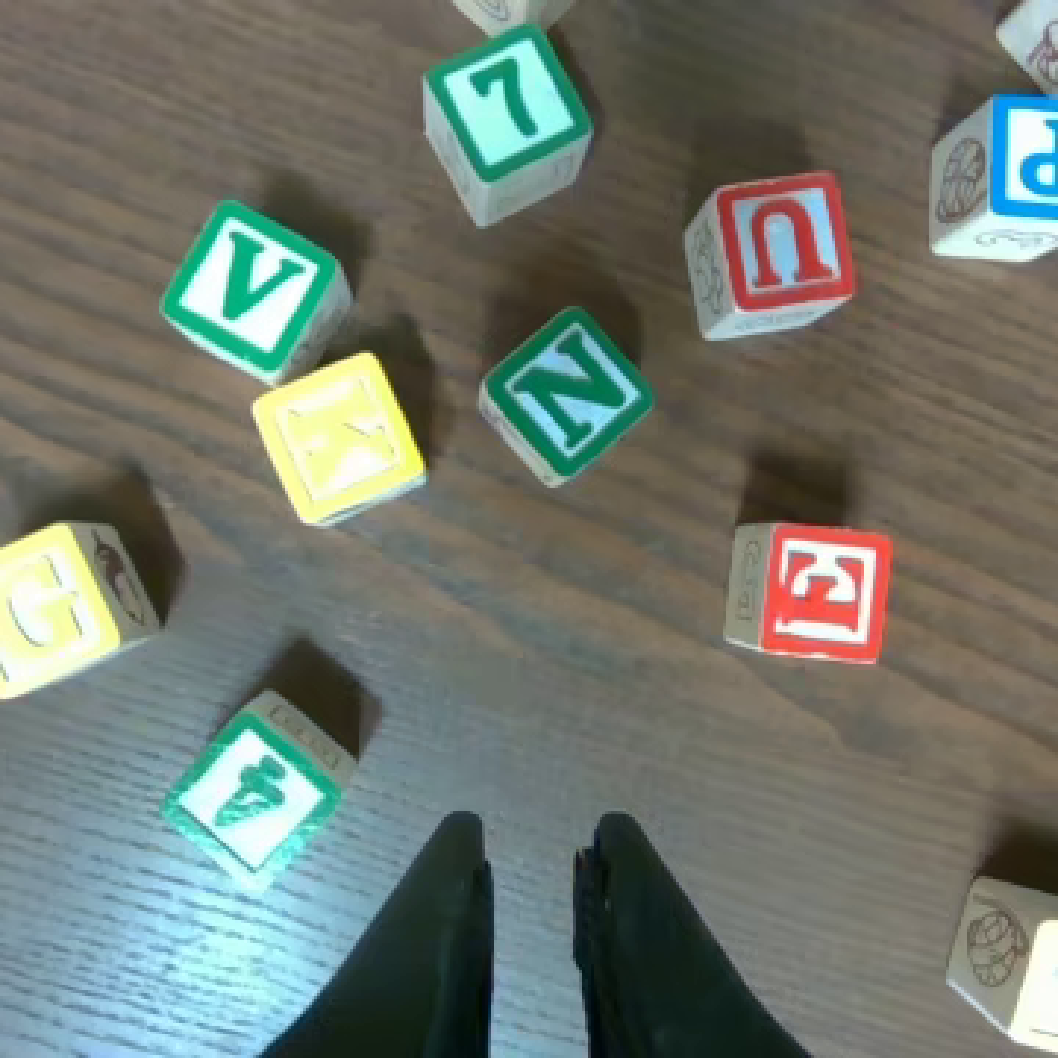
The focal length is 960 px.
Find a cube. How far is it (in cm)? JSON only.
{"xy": [1024, 160], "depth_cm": 22.6}
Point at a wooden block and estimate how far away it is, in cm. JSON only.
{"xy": [336, 436], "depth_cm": 21.1}
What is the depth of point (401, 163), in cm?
24.4
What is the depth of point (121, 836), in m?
0.234
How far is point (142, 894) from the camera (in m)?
0.234
